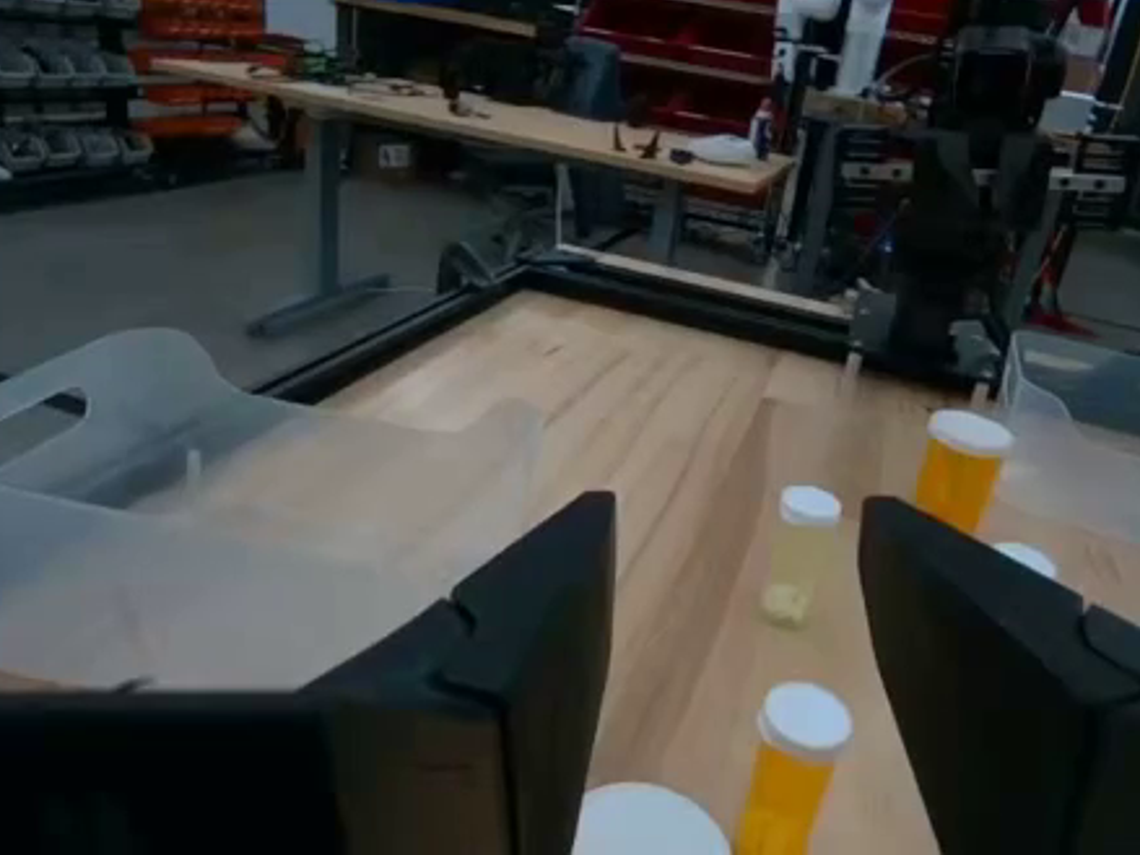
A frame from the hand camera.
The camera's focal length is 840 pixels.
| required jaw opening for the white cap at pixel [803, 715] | 2.6 cm |
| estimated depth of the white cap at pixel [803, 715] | 25.0 cm |
